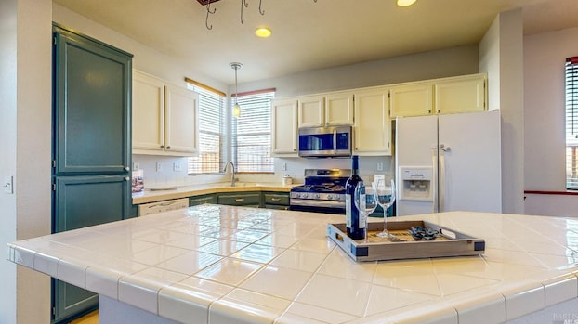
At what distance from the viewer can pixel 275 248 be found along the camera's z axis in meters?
0.91

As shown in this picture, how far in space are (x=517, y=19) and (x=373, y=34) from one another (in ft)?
4.13

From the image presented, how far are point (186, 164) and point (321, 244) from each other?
3227 millimetres

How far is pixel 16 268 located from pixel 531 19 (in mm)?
4712

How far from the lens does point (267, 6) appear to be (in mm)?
2365

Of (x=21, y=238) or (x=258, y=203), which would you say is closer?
(x=21, y=238)

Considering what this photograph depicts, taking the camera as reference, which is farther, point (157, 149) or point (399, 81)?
point (399, 81)

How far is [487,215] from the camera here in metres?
1.47

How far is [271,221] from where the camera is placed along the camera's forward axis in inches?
53.2

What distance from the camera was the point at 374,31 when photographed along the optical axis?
2835mm

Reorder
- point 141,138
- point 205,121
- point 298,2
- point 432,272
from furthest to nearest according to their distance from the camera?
1. point 205,121
2. point 141,138
3. point 298,2
4. point 432,272

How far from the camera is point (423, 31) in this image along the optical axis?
2847 mm

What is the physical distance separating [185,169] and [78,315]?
202 cm

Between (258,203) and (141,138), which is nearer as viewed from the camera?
(141,138)

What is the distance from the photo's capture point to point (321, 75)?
157 inches

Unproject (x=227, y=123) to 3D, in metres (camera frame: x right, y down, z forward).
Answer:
(-1.04, -0.64, 4.56)

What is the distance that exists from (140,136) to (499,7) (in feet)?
11.7

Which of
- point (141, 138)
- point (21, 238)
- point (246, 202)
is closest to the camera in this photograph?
point (21, 238)

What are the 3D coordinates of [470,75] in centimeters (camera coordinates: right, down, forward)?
(192, -91, 289)

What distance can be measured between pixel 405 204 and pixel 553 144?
177 centimetres

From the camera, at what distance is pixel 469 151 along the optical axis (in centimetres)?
249

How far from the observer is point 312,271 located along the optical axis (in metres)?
0.71

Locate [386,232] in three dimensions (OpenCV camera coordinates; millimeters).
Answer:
(369, 268, 1031)
